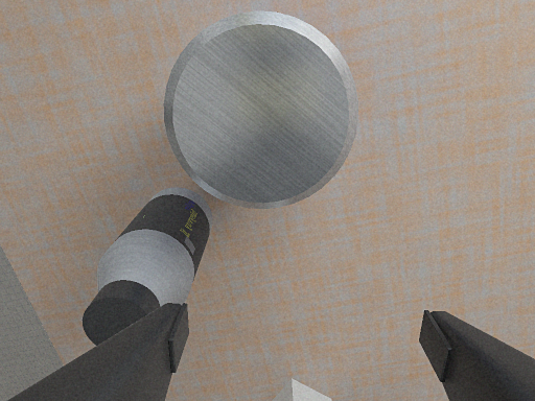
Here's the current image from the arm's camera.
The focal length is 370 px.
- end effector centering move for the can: 1.4 cm left and 6.3 cm up
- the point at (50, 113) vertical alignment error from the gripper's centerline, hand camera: 4.9 cm up
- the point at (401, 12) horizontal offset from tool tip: 6.4 cm right
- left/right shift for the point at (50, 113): 15.7 cm left
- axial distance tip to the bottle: 5.7 cm
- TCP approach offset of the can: 2.5 cm
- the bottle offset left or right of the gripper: 6.9 cm left
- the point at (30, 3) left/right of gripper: left
